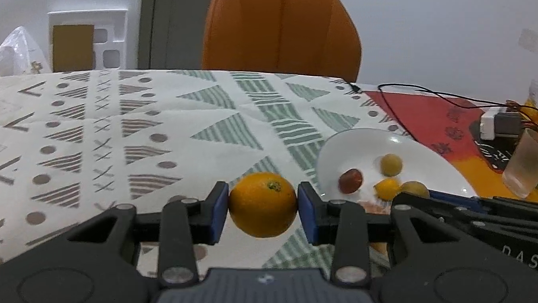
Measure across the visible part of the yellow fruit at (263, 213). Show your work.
Physical size: about 3.2 cm
Edges: (263, 172), (263, 237)
Apparent size = 237 - 172 = 65 px
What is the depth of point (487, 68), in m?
0.708
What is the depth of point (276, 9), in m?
0.758
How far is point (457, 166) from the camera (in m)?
0.410
